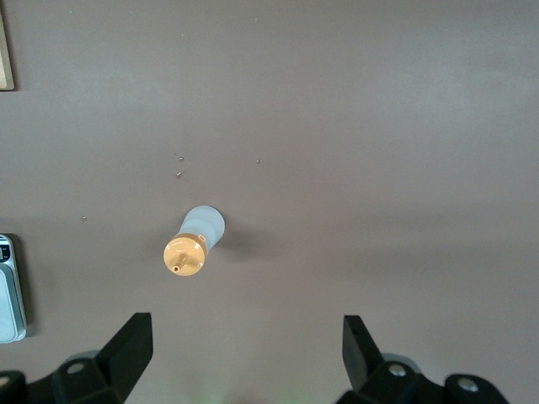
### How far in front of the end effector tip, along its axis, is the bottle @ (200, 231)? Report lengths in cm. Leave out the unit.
29.0

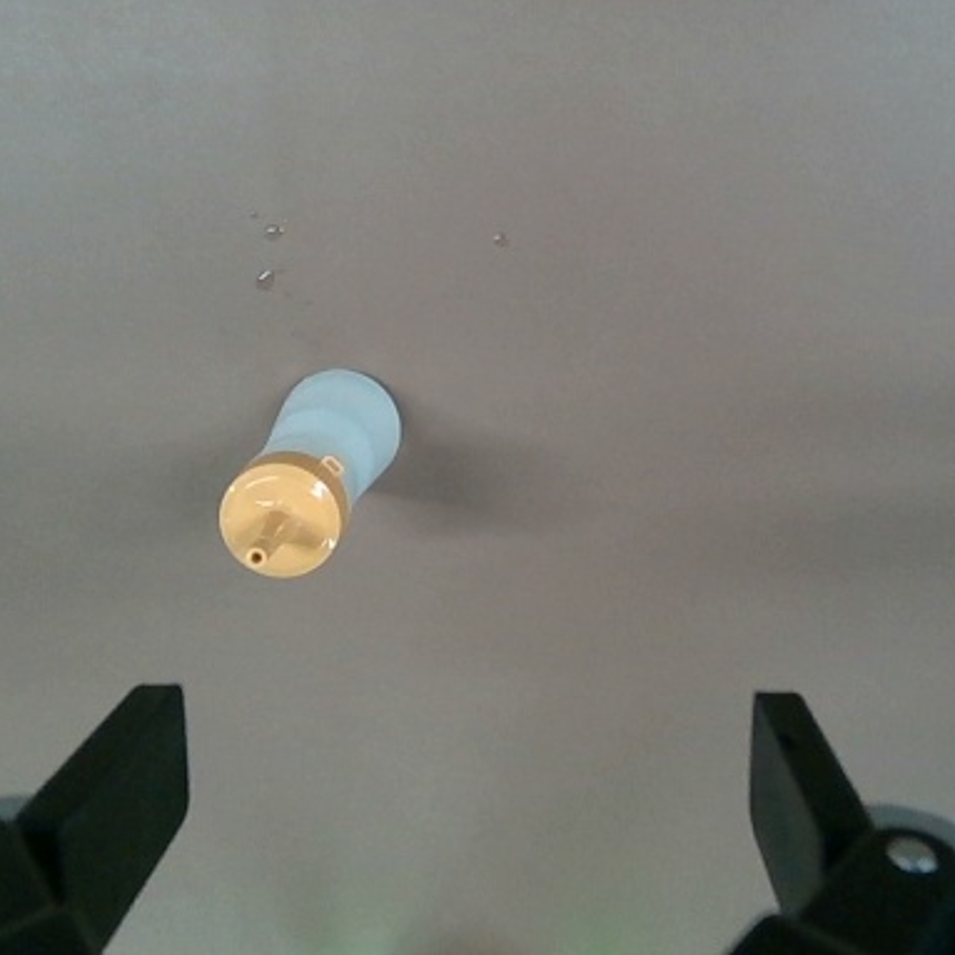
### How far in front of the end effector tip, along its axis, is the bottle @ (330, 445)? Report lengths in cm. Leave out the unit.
29.3

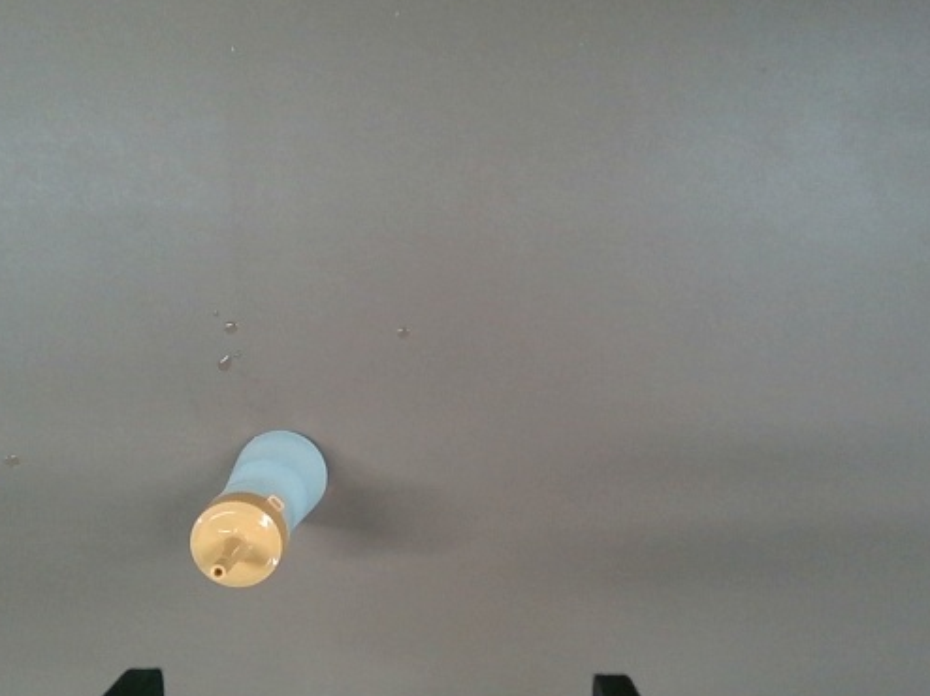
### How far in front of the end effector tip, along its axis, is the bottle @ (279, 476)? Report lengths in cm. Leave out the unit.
31.9

